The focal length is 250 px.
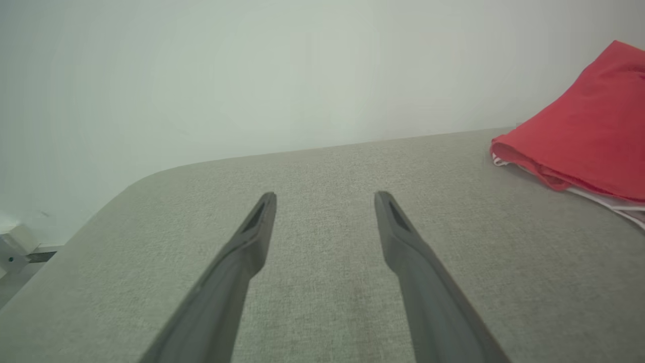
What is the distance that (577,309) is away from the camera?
0.153 meters

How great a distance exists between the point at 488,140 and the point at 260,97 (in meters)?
0.425

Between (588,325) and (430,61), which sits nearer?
(588,325)

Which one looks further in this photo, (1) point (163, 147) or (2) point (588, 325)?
(1) point (163, 147)

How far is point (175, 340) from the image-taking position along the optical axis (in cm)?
5.3

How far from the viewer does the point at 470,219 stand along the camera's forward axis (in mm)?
223

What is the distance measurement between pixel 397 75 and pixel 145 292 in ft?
1.768

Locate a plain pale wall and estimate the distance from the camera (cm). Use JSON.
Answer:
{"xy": [251, 75], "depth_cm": 49.0}

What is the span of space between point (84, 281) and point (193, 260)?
111 millimetres

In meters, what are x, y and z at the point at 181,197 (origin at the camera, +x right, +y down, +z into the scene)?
(-0.190, 0.007, 0.323)

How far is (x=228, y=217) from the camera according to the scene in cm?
26.6

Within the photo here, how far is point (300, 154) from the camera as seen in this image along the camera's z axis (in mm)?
400

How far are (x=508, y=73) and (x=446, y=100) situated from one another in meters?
0.136

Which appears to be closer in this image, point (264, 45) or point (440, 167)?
point (440, 167)

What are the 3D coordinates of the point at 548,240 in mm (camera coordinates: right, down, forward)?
(184, 39, 197)

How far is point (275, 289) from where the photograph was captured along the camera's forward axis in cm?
18.8

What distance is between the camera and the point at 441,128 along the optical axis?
1.882ft

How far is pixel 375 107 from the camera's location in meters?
0.540
